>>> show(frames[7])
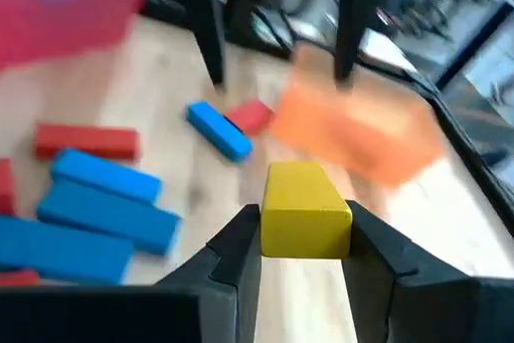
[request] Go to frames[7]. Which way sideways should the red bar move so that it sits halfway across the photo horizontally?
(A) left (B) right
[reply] B
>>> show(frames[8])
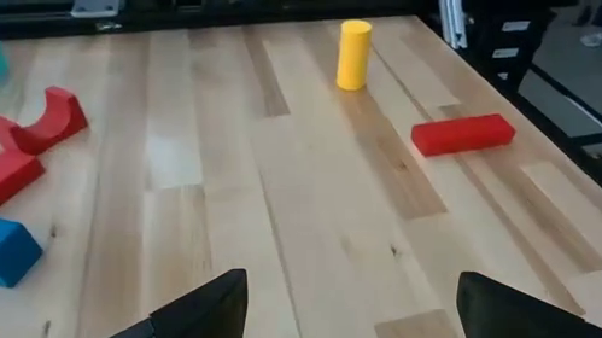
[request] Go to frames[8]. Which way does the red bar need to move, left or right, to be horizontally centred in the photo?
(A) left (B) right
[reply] A
